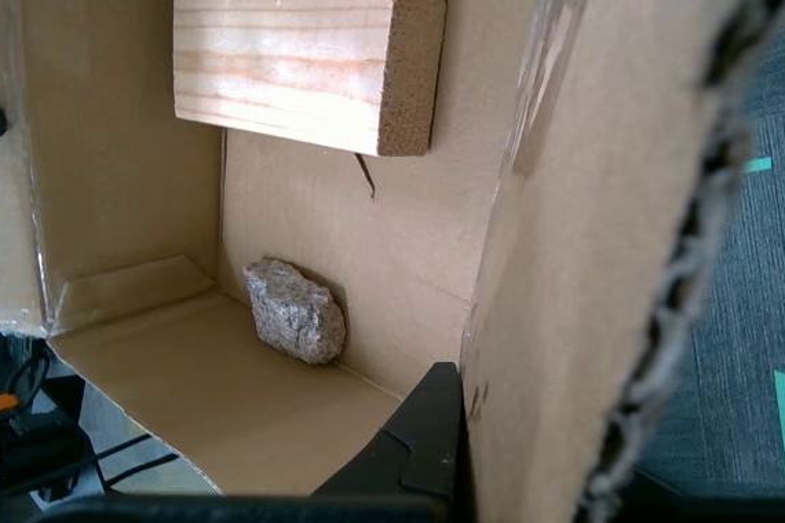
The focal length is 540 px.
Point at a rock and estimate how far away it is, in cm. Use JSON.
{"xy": [299, 319], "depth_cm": 27.6}
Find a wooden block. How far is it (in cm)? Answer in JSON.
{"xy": [320, 59], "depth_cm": 19.8}
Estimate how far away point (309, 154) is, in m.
0.266
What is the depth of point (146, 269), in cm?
29.0
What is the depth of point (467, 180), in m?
0.221
